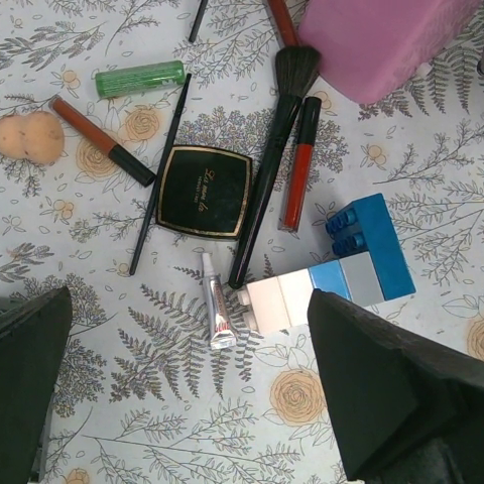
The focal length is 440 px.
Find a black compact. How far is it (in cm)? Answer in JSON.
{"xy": [204, 196], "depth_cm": 31.4}
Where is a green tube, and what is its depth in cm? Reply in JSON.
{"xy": [135, 80], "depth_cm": 33.2}
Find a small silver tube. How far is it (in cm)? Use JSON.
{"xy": [224, 340], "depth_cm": 31.6}
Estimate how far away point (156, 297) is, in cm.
32.8
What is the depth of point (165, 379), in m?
0.32
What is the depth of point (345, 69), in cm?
31.6
